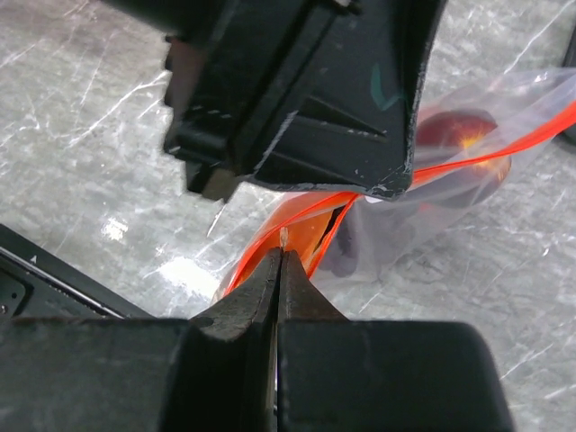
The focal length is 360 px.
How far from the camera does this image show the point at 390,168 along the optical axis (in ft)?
0.435

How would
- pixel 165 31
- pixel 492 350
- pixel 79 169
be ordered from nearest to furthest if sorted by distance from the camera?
pixel 165 31, pixel 492 350, pixel 79 169

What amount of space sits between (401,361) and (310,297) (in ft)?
0.203

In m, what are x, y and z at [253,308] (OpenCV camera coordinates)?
(-0.010, 0.023, 0.085)

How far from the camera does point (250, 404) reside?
65 mm

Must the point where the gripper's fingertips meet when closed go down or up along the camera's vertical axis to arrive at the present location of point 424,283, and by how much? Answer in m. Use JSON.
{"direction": "down", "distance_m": 0.058}

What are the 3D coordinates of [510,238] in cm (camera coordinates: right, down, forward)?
(24.1, 2.7, 39.0)

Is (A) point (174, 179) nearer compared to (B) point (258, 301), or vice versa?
(B) point (258, 301)

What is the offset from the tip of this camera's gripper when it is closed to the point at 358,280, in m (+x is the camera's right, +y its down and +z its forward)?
(0.076, 0.055, 0.242)

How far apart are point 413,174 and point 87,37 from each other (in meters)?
0.455

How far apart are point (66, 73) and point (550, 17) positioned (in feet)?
1.892

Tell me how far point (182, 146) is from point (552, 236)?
446 mm

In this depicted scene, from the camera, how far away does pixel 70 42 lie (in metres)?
0.423

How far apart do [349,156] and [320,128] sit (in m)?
0.019

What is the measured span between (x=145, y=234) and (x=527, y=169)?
0.440 m

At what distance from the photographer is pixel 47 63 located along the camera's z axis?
42.2 cm

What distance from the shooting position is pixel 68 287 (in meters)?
0.401

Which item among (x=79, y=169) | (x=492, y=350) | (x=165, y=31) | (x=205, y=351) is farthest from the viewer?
(x=79, y=169)

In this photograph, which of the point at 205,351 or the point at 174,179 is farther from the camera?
the point at 174,179

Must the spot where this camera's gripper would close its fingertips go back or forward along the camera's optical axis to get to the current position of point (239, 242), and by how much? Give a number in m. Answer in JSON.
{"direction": "forward", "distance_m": 0.249}

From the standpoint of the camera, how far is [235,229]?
400 mm

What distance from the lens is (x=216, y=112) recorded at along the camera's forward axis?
6.9 centimetres

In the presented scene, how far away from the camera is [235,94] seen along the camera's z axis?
0.068 m

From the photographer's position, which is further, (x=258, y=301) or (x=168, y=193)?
(x=168, y=193)

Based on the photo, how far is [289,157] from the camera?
0.111 metres

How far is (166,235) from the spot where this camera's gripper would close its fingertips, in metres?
0.289

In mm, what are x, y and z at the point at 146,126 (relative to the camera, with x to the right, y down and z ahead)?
(-174, -103, 412)
